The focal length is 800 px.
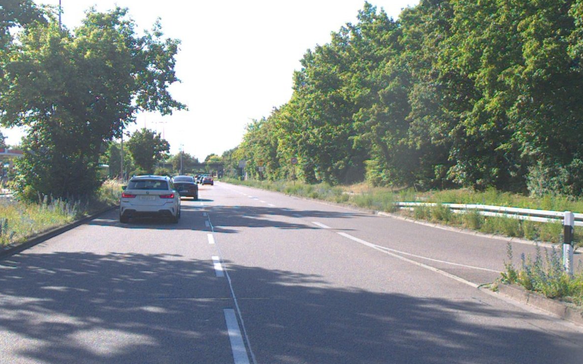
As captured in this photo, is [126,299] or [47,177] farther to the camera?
[47,177]

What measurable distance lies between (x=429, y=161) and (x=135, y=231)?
26643 mm

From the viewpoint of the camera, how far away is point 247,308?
9.09 m

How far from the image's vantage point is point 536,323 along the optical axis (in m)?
8.53

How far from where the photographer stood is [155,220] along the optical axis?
25.8 metres

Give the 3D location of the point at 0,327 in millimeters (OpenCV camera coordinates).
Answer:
(-2859, 1368, 7826)

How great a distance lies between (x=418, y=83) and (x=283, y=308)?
122ft

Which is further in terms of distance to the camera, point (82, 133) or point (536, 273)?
point (82, 133)

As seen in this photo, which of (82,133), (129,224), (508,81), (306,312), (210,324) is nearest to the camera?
(210,324)

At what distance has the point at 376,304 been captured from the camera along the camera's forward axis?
31.7ft

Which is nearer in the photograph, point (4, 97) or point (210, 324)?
point (210, 324)

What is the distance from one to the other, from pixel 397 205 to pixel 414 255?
1702cm

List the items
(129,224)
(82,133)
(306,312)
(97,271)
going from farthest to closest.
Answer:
(82,133) > (129,224) > (97,271) > (306,312)

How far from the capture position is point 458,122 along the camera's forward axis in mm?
37800

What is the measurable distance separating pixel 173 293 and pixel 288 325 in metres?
2.47

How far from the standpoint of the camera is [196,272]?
12556 millimetres

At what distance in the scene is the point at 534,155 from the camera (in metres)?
38.1

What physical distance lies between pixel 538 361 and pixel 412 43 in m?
40.3

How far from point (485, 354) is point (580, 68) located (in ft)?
75.8

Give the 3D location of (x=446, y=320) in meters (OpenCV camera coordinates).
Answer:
(1.65, 1.41, 8.59)

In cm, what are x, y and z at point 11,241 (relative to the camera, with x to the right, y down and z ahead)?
(-542, 110, 1540)

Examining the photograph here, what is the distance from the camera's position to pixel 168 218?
24462 millimetres

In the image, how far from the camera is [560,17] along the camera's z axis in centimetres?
2784
